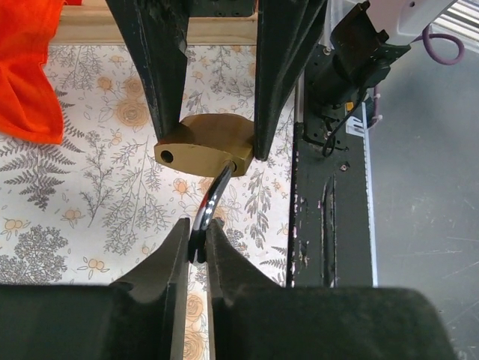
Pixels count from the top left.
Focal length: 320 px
Q: How wide is the padlock where the fingers would close on it in cm? Roughly is fine. Leave out the unit.
A: 5
